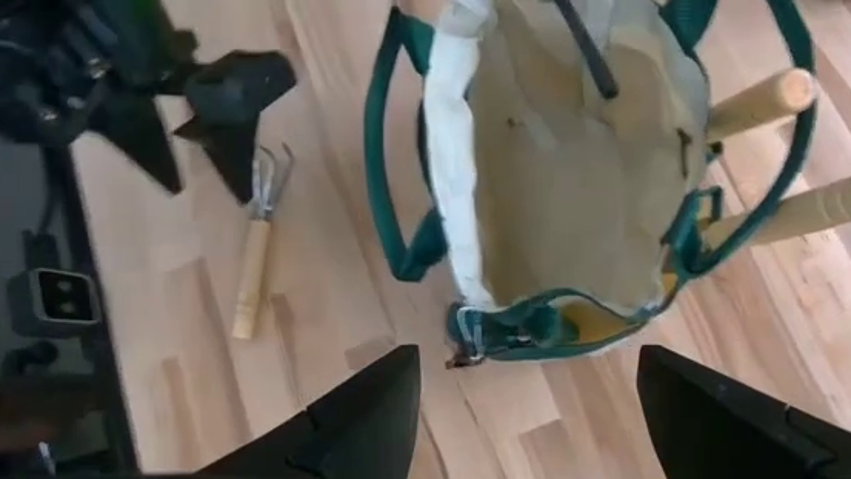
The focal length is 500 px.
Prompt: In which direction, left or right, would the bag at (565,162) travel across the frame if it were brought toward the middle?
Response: Left

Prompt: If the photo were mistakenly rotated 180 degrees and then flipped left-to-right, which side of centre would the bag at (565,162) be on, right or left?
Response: Right

